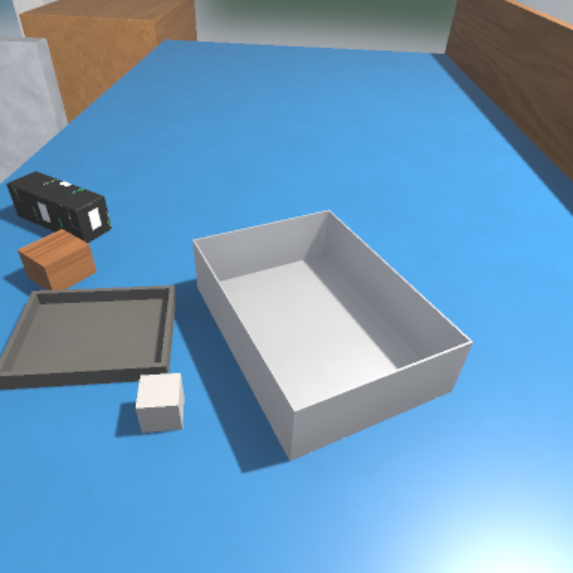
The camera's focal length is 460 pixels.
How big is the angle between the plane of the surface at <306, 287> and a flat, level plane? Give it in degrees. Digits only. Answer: 0
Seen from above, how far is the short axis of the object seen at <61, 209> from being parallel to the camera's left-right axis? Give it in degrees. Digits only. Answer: 63
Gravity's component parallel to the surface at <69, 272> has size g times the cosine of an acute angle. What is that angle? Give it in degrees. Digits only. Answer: 0
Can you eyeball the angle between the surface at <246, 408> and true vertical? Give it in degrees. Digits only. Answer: 90
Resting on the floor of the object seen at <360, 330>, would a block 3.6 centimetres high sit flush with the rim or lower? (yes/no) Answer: Yes
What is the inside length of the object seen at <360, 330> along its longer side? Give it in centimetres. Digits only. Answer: 20.5
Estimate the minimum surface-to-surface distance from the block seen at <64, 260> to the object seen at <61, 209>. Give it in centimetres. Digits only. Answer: 2.3
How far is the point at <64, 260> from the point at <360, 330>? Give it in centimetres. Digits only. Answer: 28.8
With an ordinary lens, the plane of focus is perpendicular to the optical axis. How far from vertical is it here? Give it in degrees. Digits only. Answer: 39
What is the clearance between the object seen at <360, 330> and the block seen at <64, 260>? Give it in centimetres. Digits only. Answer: 10.9
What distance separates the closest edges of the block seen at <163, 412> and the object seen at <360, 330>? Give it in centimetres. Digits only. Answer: 5.1
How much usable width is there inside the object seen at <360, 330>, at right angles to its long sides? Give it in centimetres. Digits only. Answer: 14.4
